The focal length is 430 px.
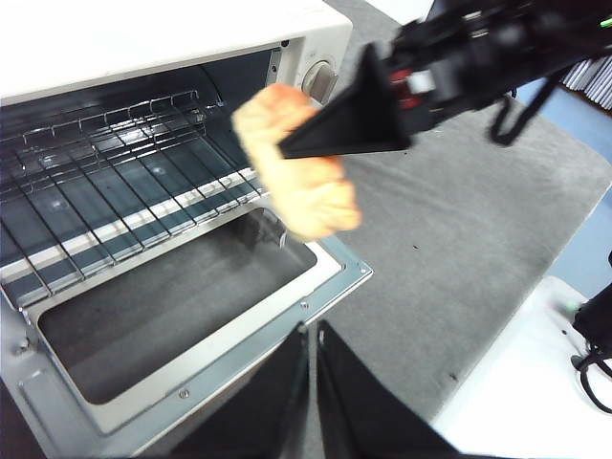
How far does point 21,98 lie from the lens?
0.764 ft

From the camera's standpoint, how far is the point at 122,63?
0.858ft

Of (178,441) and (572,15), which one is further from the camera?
(178,441)

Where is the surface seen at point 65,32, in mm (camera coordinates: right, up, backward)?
(-151, 120, -265)

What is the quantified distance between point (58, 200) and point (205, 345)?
20.6 centimetres

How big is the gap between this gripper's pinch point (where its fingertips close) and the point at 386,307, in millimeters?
351

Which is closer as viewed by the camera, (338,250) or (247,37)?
(247,37)

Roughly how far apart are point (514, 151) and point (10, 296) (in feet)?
2.402

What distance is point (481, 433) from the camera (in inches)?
15.61

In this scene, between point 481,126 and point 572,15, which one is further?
point 481,126

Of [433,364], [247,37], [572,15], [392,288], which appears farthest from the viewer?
[392,288]

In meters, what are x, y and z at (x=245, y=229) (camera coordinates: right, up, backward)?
(-0.075, 0.001, -0.478)

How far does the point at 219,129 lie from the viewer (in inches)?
19.91

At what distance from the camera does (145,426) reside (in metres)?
0.290

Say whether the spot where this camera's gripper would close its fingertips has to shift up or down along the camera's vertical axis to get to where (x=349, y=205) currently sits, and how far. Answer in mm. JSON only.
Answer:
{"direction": "up", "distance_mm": 44}

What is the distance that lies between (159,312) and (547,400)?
38.8 cm

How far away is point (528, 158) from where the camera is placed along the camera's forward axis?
74.3 cm

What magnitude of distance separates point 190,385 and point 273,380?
25.6cm

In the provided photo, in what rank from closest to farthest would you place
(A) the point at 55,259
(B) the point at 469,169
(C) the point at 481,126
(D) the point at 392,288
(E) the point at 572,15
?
(E) the point at 572,15, (A) the point at 55,259, (D) the point at 392,288, (B) the point at 469,169, (C) the point at 481,126

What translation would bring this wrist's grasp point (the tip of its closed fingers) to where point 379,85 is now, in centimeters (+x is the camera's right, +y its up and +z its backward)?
(3.5, 10.8, -11.2)

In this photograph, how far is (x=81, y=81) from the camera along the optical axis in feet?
0.817

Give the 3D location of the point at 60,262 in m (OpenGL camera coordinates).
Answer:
(-0.204, -0.026, -0.352)

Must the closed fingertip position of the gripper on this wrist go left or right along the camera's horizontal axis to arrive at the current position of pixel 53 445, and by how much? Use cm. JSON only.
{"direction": "left", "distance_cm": 16.2}

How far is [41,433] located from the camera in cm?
27.2

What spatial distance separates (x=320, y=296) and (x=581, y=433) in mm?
291

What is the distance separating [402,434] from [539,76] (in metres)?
0.227

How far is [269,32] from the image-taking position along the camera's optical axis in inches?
13.13
